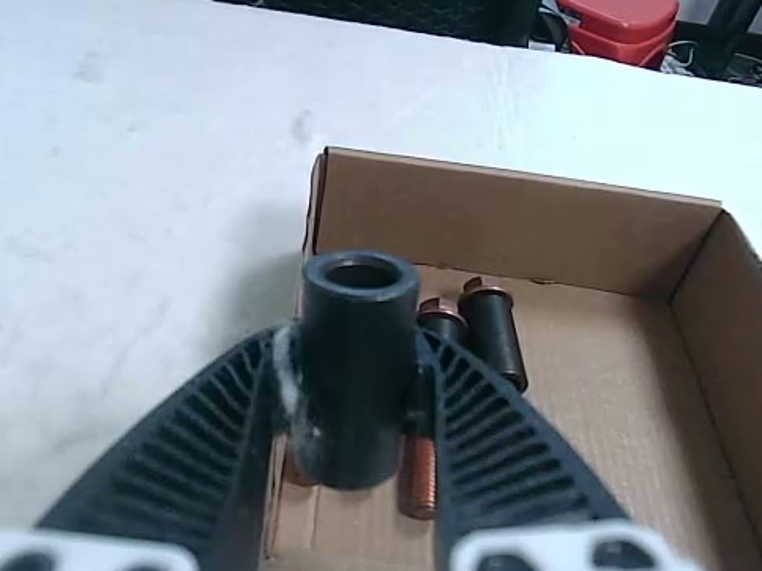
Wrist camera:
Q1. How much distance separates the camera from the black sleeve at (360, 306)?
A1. About 11.2 cm

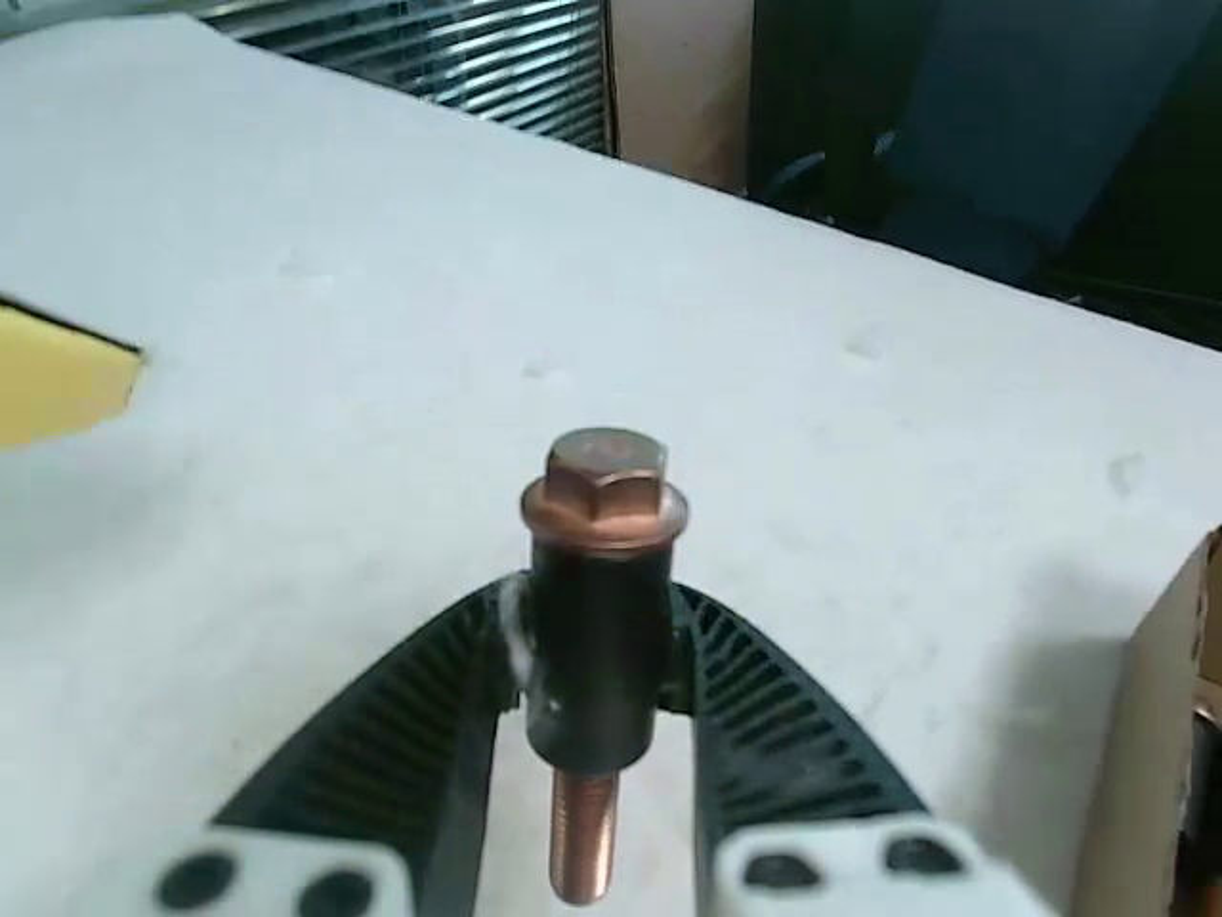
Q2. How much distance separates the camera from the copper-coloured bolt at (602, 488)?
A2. About 10.6 cm

